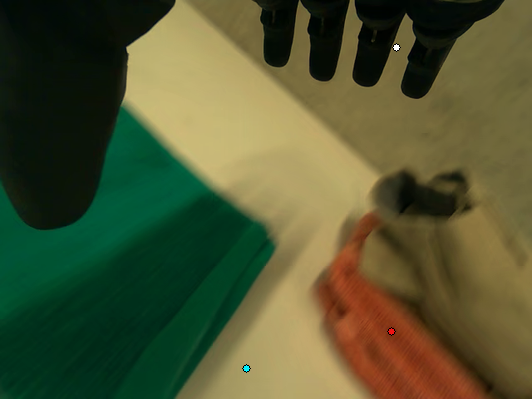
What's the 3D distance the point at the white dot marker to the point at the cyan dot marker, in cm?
54.5
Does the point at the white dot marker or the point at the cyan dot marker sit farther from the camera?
point at the white dot marker
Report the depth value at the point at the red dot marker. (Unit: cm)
22.0
